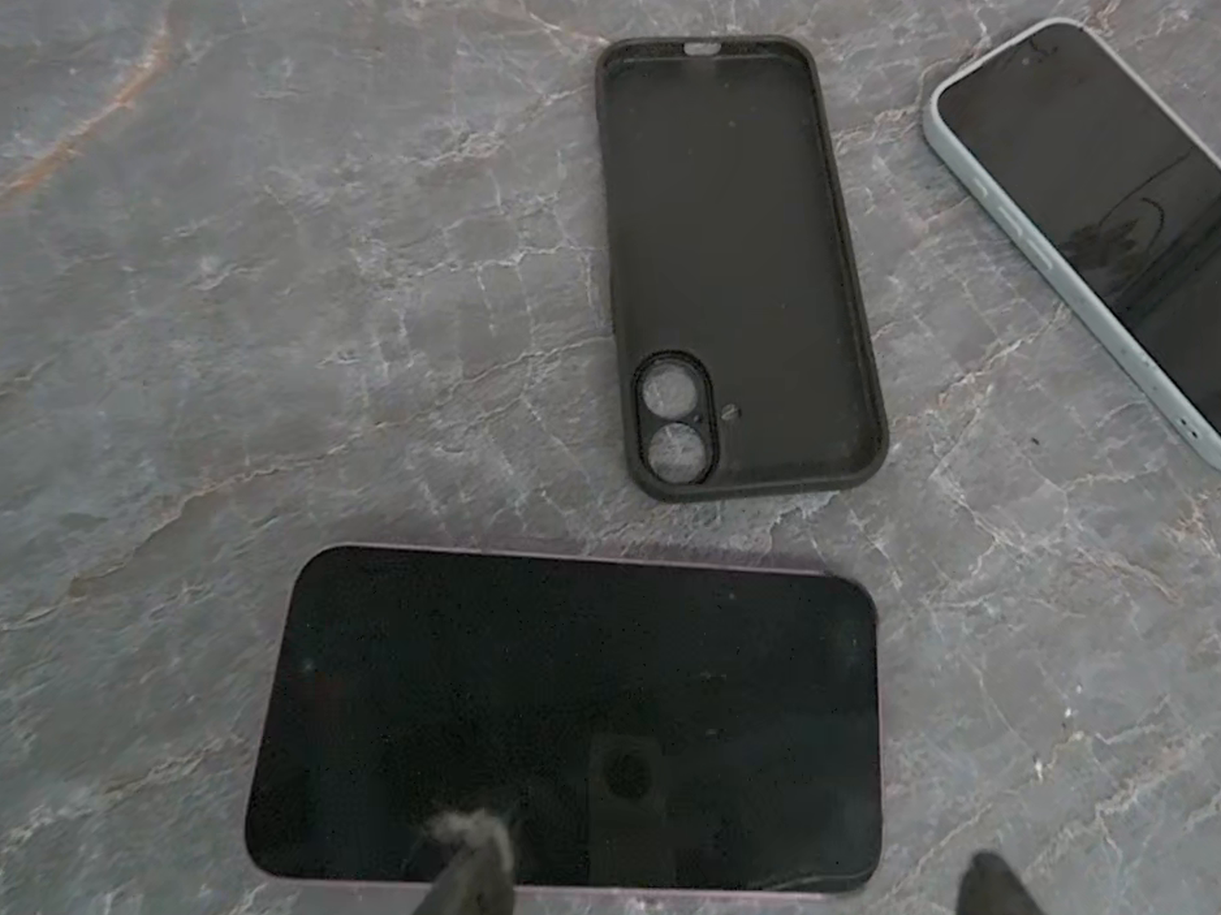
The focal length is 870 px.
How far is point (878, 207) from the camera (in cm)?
28.5
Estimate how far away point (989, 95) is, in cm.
29.3
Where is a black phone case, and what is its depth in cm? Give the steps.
Location: (730, 251)
Opposite edges: (609, 274), (851, 253)
Size in pixels = sqrt((851 - 609)^2 + (274 - 253)^2) = 243 px
Actual size ≈ 7.5 cm
Distance = focal length * actual size / size in pixels = 870 * 7.5 / 243 = 26.9 cm
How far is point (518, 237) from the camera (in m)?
0.269
